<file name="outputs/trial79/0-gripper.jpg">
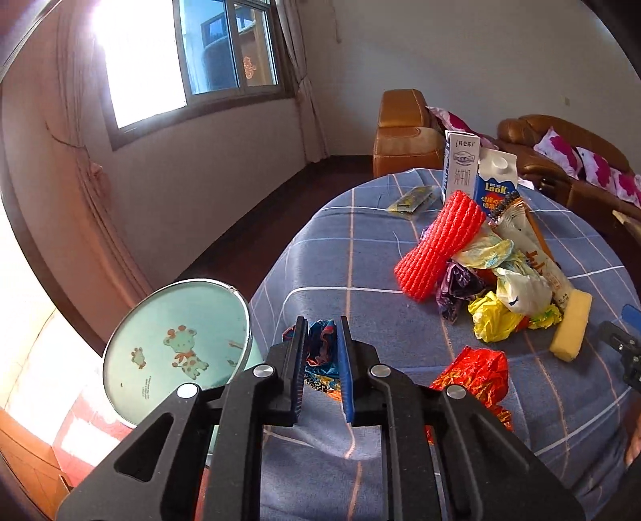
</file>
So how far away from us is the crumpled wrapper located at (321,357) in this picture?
The crumpled wrapper located at (321,357) sits about 11.1 centimeters away.
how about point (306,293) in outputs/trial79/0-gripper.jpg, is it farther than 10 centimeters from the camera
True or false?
true
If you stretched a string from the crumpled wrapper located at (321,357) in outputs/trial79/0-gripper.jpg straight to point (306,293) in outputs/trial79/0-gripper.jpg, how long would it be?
About 13.8 centimeters.
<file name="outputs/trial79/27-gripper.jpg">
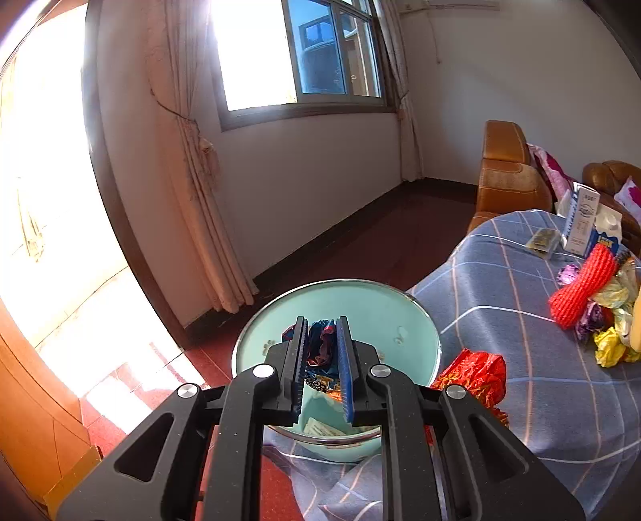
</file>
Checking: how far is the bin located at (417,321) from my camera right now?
I'd estimate 26.7 centimeters.
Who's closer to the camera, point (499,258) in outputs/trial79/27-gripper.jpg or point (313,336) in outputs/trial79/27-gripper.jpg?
Should be point (313,336) in outputs/trial79/27-gripper.jpg.
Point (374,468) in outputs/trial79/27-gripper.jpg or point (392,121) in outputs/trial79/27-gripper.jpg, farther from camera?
Point (392,121) in outputs/trial79/27-gripper.jpg, I'd say.
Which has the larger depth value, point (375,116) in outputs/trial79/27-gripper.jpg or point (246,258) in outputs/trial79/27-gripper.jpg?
The farther one is point (375,116) in outputs/trial79/27-gripper.jpg.
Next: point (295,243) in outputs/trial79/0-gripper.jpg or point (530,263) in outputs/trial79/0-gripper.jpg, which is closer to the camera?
Point (530,263) in outputs/trial79/0-gripper.jpg, by the look of it.
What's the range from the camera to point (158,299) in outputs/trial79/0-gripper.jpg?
Looks like 29.6 centimeters.
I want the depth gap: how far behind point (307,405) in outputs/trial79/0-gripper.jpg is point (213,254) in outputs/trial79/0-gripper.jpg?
It's 121.3 centimeters farther away.
